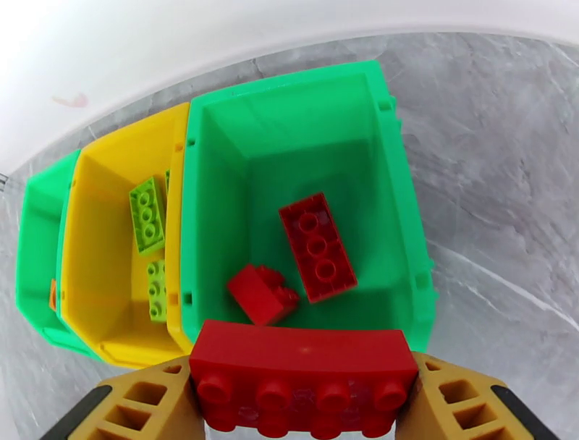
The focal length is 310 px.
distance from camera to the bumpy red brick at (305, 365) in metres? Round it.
About 0.07m.
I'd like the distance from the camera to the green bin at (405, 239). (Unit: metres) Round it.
About 0.13m.
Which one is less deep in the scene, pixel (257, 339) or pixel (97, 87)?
Pixel (257, 339).
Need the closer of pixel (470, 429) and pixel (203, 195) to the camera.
Pixel (470, 429).
